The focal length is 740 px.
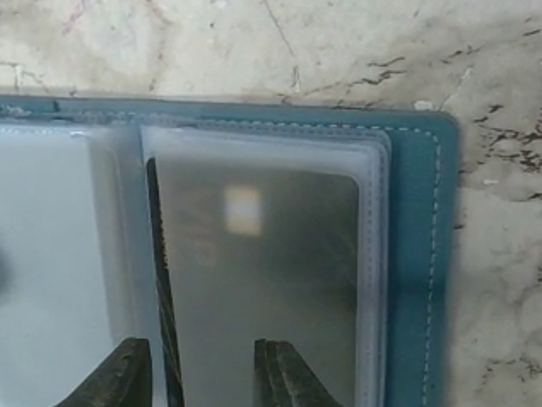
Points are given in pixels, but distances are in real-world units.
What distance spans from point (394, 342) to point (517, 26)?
0.071 m

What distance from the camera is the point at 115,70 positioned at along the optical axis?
18.7 cm

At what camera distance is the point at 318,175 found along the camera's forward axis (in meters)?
0.160

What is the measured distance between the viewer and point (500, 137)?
0.152 meters

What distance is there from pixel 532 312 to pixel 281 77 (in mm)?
75

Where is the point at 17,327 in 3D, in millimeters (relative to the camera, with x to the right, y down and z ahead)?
(-74, 36, 211)

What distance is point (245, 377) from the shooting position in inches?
7.21

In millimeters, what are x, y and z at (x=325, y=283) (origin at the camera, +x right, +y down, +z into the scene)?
(12, 18, 166)

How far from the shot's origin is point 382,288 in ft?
0.535

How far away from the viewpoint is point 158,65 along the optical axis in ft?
0.594

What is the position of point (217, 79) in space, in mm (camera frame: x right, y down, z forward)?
(-13, -29, 175)

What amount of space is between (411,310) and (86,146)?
3.44 inches

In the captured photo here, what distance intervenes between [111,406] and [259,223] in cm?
7.4

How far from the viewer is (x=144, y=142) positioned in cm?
17.8

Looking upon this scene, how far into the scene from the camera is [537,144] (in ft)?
0.489

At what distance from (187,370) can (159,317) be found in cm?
1.6

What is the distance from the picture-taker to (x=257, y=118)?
16.9cm
